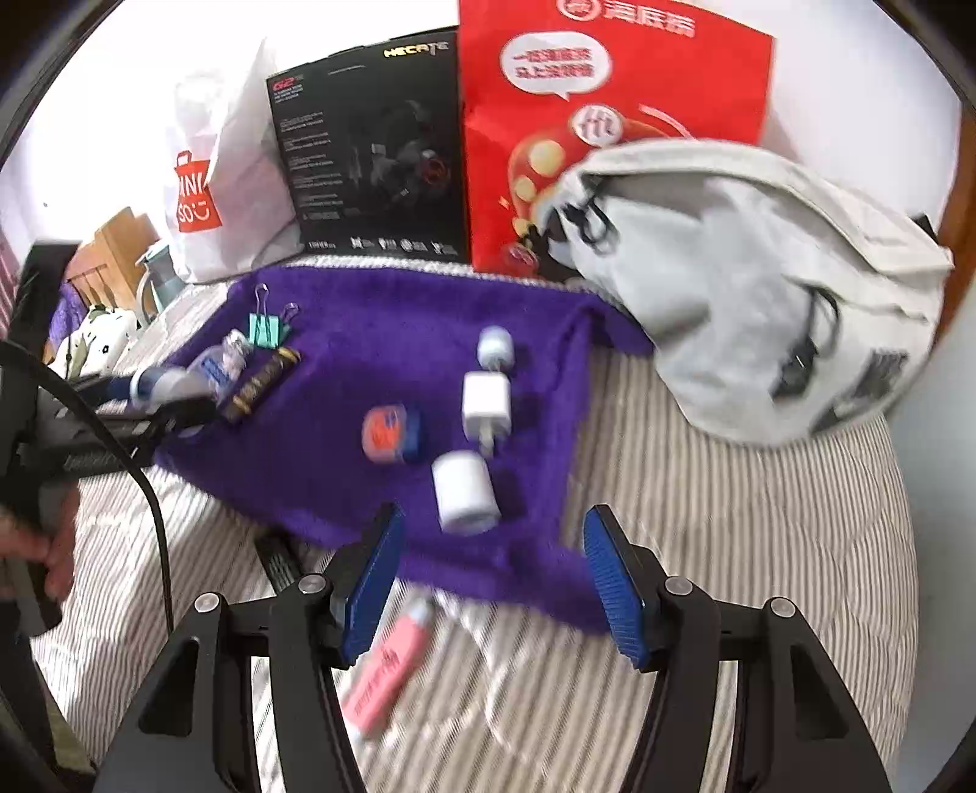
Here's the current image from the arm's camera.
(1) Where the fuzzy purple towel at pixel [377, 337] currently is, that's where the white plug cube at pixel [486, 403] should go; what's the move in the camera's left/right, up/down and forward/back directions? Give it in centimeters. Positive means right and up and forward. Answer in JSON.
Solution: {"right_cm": -8.8, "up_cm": 5.5, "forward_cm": 7.4}
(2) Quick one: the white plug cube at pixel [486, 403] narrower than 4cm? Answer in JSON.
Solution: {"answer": true}
